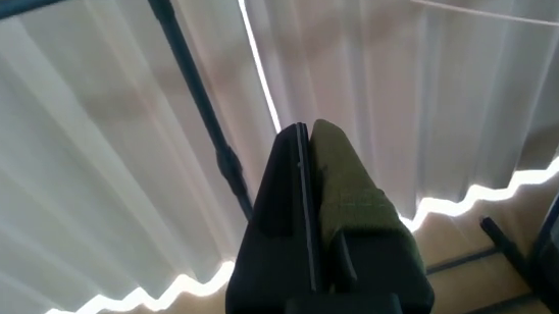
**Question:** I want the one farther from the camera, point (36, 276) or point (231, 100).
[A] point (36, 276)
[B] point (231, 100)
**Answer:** [A]

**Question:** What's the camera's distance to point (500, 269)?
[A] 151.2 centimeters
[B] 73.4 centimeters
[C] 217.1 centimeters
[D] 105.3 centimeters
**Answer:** [D]

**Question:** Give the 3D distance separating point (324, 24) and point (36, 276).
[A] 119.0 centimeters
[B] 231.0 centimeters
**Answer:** [A]

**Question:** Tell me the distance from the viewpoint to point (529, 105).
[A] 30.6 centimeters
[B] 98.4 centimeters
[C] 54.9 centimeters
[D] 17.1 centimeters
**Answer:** [B]

